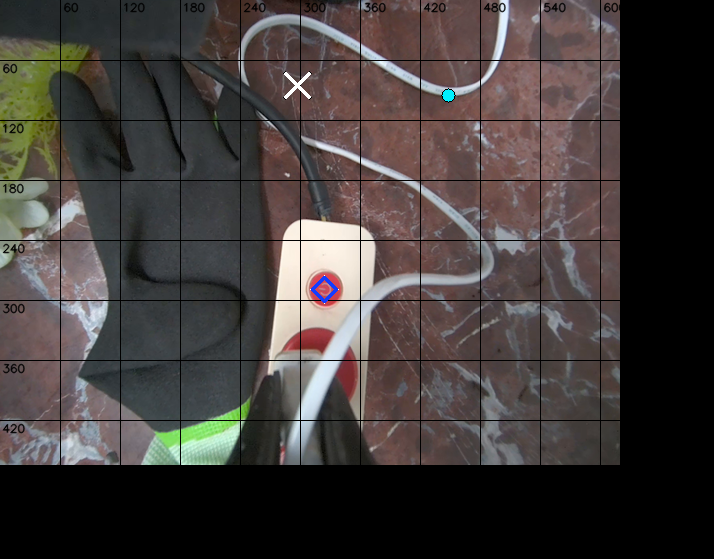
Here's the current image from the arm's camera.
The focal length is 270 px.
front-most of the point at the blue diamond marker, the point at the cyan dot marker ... The point at the blue diamond marker
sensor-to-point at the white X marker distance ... 172 millimeters
